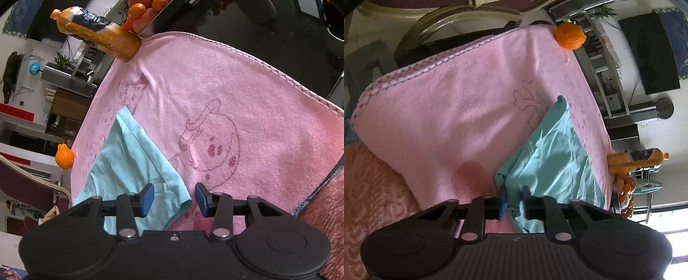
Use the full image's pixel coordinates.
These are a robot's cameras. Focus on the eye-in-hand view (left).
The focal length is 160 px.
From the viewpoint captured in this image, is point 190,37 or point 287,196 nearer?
point 287,196

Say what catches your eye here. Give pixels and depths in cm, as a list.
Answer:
- orange drink bottle (96, 34): 30.1 cm
- blanket (247, 112): 14.3 cm

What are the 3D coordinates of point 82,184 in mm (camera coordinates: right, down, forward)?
(-313, 117, 466)

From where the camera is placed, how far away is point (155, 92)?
0.863ft

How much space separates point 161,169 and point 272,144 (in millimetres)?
129

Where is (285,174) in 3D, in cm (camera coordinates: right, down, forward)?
(8.8, 1.9, 10.6)

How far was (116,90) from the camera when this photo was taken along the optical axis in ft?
1.343

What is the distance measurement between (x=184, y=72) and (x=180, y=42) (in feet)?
0.274

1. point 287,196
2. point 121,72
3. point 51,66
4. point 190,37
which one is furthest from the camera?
point 51,66

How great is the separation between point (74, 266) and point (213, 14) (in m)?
0.348

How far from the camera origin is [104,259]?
0.039 meters

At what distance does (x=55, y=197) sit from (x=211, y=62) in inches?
33.75

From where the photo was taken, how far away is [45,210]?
0.680m

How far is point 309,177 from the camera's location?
0.291 ft

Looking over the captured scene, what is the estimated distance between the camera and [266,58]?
134mm

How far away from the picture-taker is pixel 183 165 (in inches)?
7.31

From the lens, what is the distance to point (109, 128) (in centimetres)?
37.3

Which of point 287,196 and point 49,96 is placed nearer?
point 287,196
